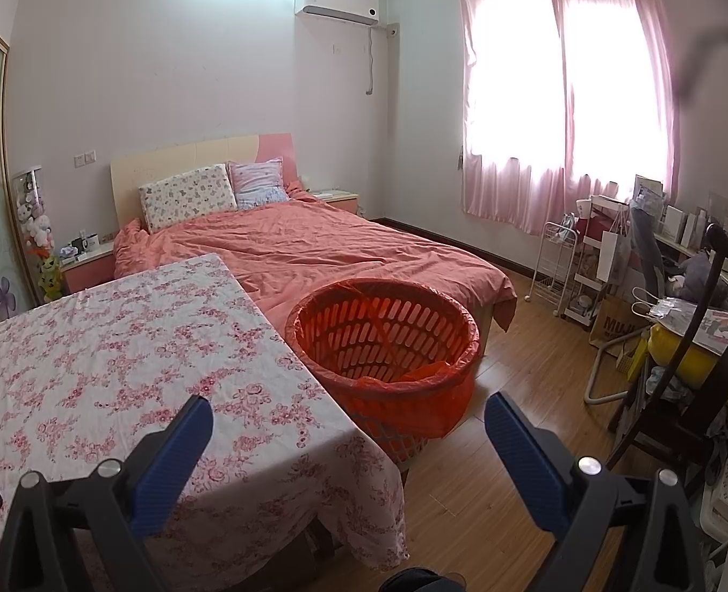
deeper of the point at x=94, y=255 and the point at x=384, y=369: The point at x=94, y=255.
the point at x=401, y=309 z-depth: 0.60m.
the point at x=223, y=444 distance to camera: 0.26m.
